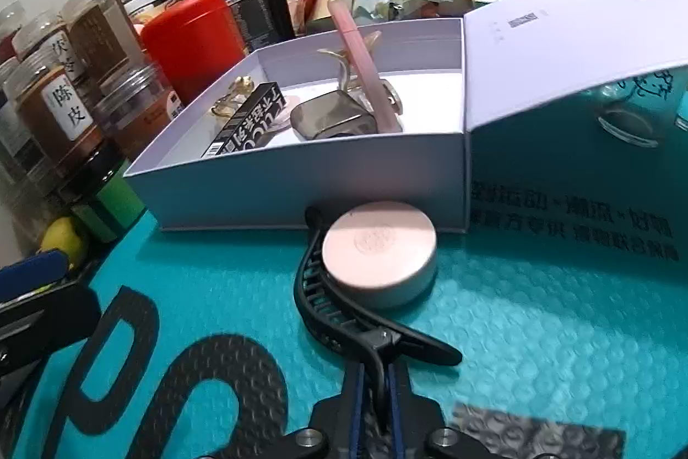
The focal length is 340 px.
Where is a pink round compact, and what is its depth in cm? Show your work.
Location: (378, 249)
Opposite edges: (322, 255), (435, 255)
Apparent span = 435 - 322 = 113 px
Physical span ~ 4.8 cm
Depth = focal length * physical span / apparent span = 340 * 4.8 / 113 = 14.4 cm
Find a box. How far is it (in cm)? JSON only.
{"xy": [534, 47], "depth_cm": 12.0}
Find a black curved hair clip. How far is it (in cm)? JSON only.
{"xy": [347, 328], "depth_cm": 13.1}
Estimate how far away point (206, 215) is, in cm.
19.6
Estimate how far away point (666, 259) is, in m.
0.128
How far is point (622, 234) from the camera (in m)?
0.143
